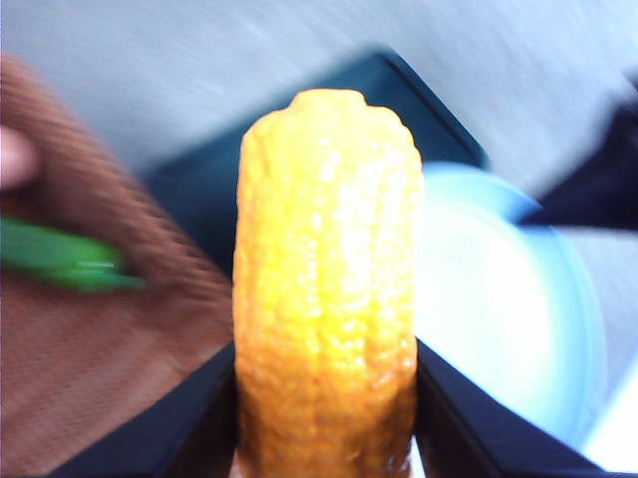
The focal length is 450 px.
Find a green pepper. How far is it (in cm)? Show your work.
Position in the image: (70, 261)
Endpoints: (63, 286), (76, 235)
Apparent span = √((76 - 63)² + (286 - 235)²) = 53 px
Physical span ≈ 3.0 cm
Depth = focal length · physical span / apparent span = 450 · 3.0 / 53 = 25.5 cm
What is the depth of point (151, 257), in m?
0.266
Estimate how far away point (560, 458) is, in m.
0.069
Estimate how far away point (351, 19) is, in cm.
45.4
